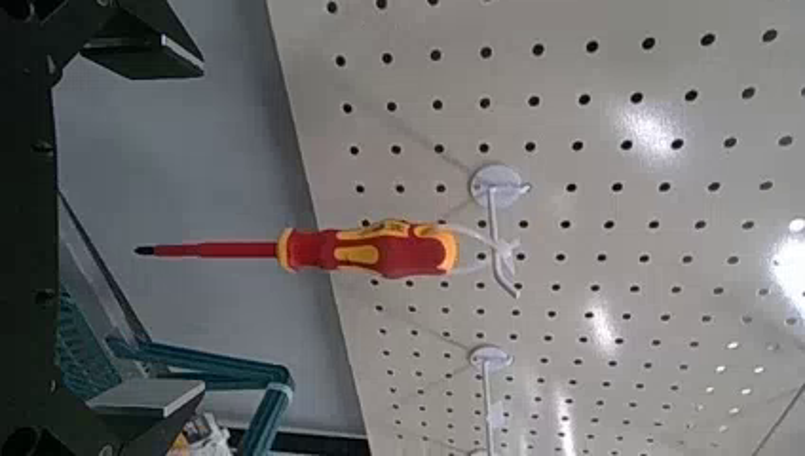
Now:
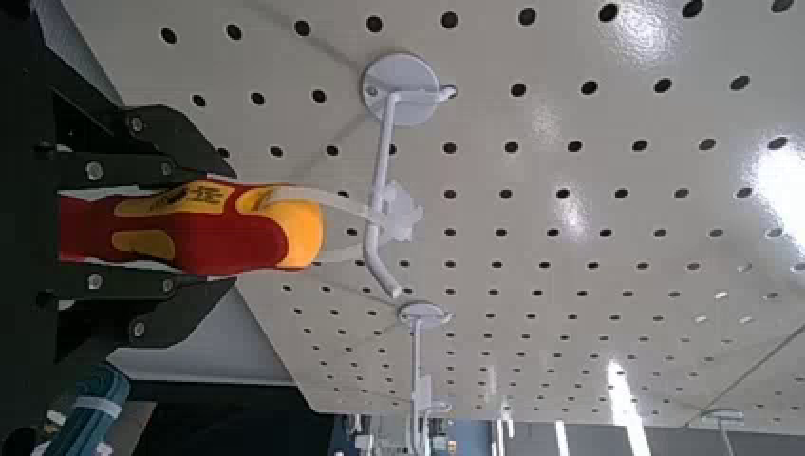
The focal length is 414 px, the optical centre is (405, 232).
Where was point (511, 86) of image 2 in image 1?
[566, 185]
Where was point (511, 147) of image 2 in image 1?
[565, 224]
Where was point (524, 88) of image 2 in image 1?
[575, 187]
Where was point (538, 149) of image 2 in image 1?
[584, 226]
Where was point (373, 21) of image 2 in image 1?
[483, 146]
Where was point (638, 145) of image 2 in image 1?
[652, 224]
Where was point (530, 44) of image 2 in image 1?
[579, 161]
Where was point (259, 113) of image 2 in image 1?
[399, 197]
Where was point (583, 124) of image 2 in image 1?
[614, 210]
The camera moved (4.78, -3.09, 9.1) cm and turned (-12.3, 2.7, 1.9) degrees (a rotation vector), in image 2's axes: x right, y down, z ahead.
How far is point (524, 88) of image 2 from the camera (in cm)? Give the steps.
Match in image 1: (575, 187)
Lens distortion: small
Without the rotation = (575, 187) rotated by (12.3, -2.7, -1.9) degrees = (557, 90)
Disparity in x = 557 − 524 = 33 px
Pixels from centre = 557 − 405 = 152 px
Depth = (focal length × move right − pixels from centre × move ahead) ÷ disparity = (414 × 4.78 − 152 × 9.1) ÷ 33 = (1978.92 − 1383.2) ÷ 33 = 595.72 ÷ 33 = 18.1 cm
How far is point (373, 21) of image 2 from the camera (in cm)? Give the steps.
Match in image 1: (483, 146)
Lens distortion: small
Without the rotation = (483, 146) rotated by (12.3, -2.7, -1.9) degrees = (463, 46)
Disparity in x = 463 − 373 = 90 px
Pixels from centre = 463 − 405 = 58 px
Depth = (focal length × move right − pixels from centre × move ahead) ÷ disparity = (414 × 4.78 − 58 × 9.1) ÷ 90 = (1978.92 − 527.8) ÷ 90 = 1451.12 ÷ 90 = 16.1 cm
